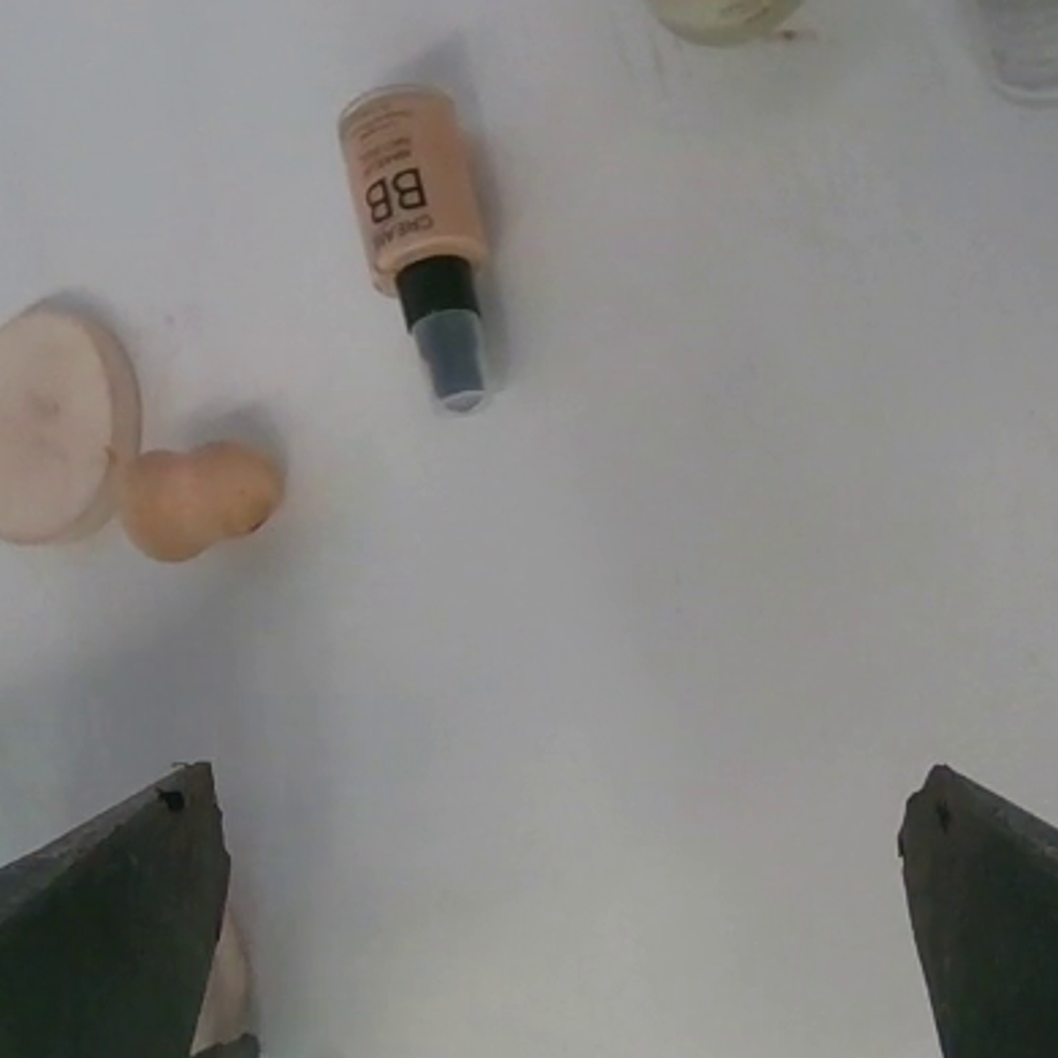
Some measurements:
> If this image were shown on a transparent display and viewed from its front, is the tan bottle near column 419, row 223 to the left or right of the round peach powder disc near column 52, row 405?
right
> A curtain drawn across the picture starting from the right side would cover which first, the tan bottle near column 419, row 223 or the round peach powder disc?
the tan bottle
